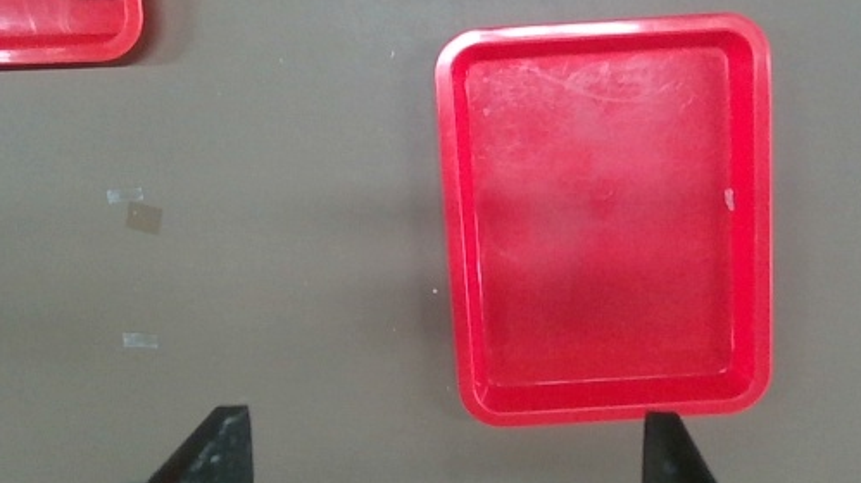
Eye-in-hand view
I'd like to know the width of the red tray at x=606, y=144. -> about 264 millimetres
